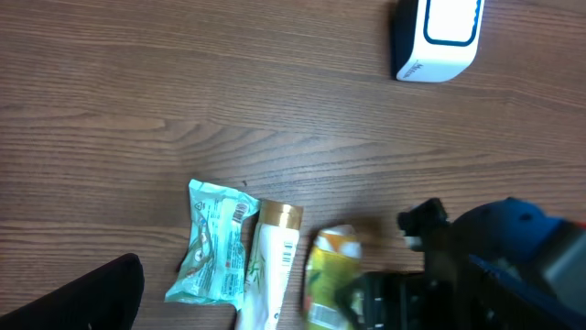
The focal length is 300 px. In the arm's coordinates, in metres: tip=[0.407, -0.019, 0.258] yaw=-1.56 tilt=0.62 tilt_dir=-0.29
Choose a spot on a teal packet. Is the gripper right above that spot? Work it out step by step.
Teal packet: at (231, 202)
Where the gripper would land: (247, 224)
Error right in the image: about -0.019 m
Error up in the image: about 0.025 m
Image right, in the arm's axes = (cos(yaw), sin(yaw)) = (cos(-1.56), sin(-1.56)) = (0.011, -1.000)
Image up, in the arm's axes = (-sin(yaw), cos(yaw)) = (1.000, 0.011)
Move = error right * image right + error up * image up = -0.019 * (0.011, -1.000) + 0.025 * (1.000, 0.011) = (0.025, 0.019) m
Goal = tip + move = (0.407, -0.019) + (0.025, 0.019) = (0.432, 0.000) m
Distance to move = sqrt(0.025^2 + 0.019^2) = 0.031 m
Lined up (within 0.02 m)? 0.031 >= 0.02, so no
